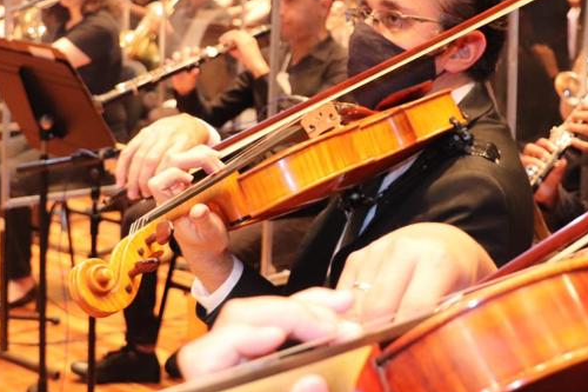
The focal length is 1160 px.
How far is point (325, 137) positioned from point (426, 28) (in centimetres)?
43

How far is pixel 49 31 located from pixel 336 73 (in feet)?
4.55

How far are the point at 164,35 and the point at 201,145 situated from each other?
3.40 meters

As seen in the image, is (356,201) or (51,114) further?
(51,114)

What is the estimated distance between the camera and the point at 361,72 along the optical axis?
2376 mm

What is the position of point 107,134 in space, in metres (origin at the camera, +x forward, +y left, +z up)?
(3.67, 0.59, 0.19)

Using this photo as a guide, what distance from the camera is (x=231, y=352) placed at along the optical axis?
993mm

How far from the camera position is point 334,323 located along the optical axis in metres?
1.04

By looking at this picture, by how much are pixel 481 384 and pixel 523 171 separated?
1.22 meters

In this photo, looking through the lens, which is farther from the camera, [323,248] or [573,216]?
[573,216]

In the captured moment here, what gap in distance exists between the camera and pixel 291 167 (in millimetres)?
1962

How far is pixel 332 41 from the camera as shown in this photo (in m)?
4.26

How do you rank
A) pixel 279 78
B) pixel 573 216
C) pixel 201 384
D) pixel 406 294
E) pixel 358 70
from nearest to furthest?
pixel 201 384
pixel 406 294
pixel 358 70
pixel 573 216
pixel 279 78

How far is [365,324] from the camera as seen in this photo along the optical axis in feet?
3.66

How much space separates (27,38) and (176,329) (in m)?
1.35

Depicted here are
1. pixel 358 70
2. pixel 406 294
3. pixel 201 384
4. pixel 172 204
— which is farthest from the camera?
pixel 358 70

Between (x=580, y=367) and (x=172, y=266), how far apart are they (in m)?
3.67

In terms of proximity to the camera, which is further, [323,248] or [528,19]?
[528,19]

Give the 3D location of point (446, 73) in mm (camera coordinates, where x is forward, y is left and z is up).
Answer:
(2244, -298, 239)

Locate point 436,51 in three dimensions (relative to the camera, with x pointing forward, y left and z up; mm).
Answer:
(2192, -274, 277)

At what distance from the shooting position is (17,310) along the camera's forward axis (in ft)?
16.5

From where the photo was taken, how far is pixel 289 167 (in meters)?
1.96

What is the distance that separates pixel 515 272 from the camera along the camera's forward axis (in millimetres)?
1106
